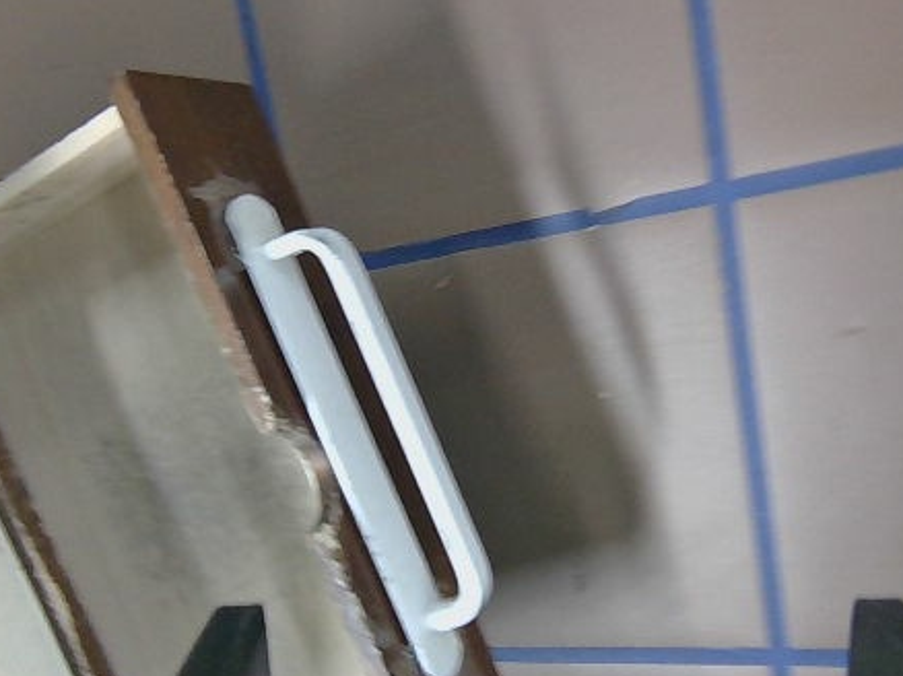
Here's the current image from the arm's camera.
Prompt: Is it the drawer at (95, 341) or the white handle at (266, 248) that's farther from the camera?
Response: The drawer, I'd say.

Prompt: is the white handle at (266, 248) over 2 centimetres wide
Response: Yes.

